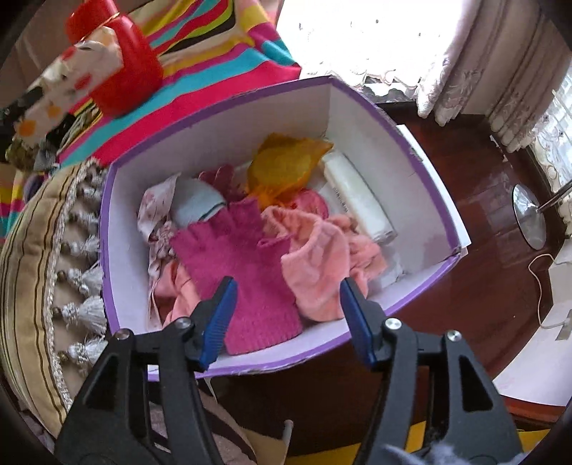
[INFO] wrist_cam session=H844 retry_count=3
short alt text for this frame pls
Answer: Gripper above a bin of cloths
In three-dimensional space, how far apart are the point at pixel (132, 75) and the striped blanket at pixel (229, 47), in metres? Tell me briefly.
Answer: Approximately 0.178 m.
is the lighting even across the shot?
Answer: No, it's very bright by the window at the top and darker over the floor.
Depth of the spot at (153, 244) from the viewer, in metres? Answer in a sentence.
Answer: I'd estimate 0.217 m.
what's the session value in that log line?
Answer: H844
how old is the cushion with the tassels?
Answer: Can't tell its age from a photo.
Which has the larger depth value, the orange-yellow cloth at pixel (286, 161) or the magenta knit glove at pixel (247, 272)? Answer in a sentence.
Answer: I'd go with the orange-yellow cloth.
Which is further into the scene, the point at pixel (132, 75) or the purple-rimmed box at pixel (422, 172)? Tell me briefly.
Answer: Probably the point at pixel (132, 75).
